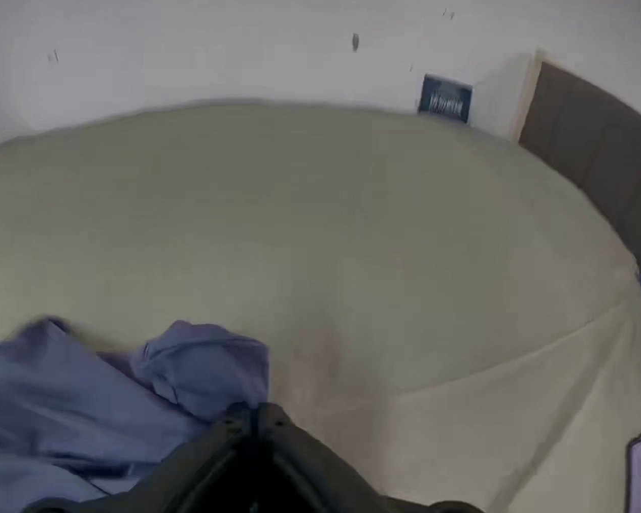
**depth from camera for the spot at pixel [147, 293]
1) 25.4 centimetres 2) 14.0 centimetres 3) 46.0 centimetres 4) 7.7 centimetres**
1

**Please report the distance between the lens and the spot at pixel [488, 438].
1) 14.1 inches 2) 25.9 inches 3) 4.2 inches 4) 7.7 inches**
4

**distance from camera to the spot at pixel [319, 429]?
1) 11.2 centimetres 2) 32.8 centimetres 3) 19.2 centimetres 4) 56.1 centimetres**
3

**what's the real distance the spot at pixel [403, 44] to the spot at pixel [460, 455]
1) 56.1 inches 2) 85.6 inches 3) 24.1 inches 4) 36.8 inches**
4

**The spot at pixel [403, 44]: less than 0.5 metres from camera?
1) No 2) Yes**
1

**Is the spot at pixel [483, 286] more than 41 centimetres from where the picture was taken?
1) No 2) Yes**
1

